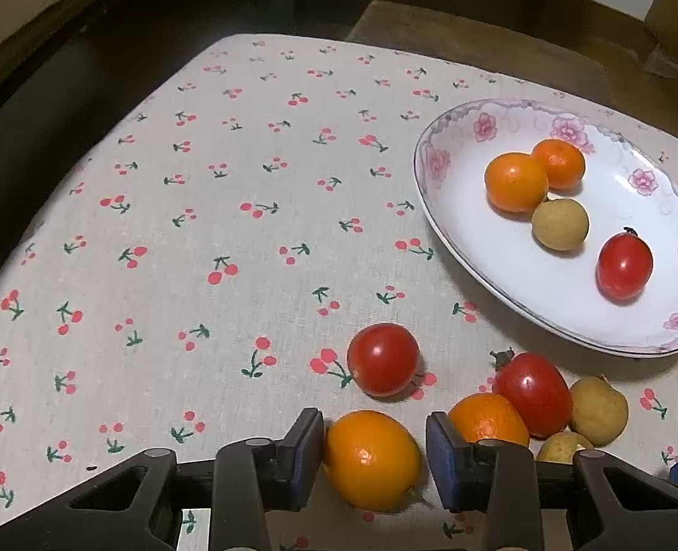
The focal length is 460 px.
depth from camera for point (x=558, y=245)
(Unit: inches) Looks like 8.8 inches.
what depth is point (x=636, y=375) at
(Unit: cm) Approximately 19.8 centimeters.
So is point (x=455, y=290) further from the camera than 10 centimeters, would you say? yes
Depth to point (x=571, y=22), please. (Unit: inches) Point (x=571, y=22) sits about 45.8 inches away.
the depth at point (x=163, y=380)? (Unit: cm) It's about 18.1 centimeters away.
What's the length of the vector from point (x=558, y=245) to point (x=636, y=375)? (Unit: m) About 0.080 meters.
